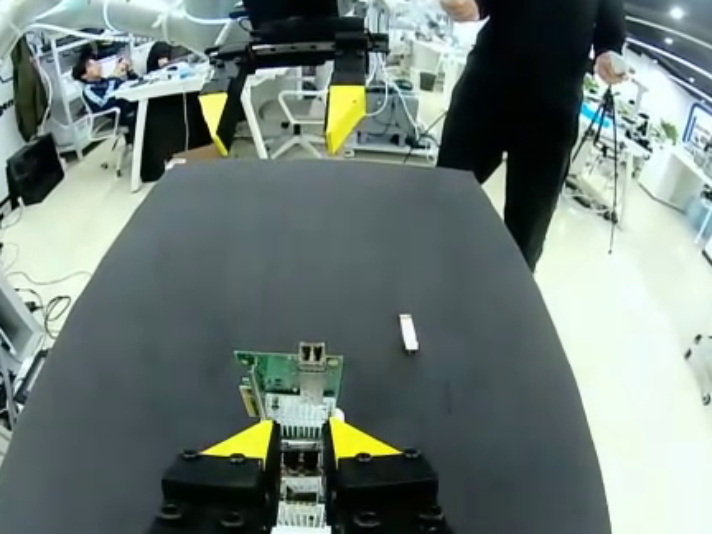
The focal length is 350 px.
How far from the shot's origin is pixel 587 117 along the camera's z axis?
188.1 cm

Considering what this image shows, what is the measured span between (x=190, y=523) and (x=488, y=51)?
1.162 m

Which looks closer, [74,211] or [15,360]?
[15,360]

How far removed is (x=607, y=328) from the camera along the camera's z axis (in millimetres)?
1470

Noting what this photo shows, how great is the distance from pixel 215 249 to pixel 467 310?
0.360 meters

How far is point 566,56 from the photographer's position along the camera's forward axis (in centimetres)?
72.3

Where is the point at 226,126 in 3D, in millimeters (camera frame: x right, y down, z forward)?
(-79, -91, 197)

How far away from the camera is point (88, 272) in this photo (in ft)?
4.831

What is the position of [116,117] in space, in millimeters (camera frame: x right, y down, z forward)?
(-1779, -1212, 2037)

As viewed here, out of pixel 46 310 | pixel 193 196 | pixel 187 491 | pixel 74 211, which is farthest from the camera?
pixel 74 211

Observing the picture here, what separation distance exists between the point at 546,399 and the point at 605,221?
2.774 m

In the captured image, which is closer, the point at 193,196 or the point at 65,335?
the point at 65,335

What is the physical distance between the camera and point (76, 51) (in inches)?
89.13

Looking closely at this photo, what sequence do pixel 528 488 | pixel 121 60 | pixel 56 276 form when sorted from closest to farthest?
pixel 528 488 < pixel 56 276 < pixel 121 60

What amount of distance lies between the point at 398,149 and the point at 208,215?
2.234m

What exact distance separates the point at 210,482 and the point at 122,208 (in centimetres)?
244.1

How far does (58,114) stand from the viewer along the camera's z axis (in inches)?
88.58

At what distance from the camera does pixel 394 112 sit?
2.341m

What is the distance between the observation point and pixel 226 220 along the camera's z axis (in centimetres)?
53.6

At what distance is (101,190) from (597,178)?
4.517 meters

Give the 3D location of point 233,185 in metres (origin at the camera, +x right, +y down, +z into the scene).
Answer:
(-0.228, -0.158, 0.620)

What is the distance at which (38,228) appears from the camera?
70.00 inches

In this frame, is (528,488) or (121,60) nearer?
(528,488)
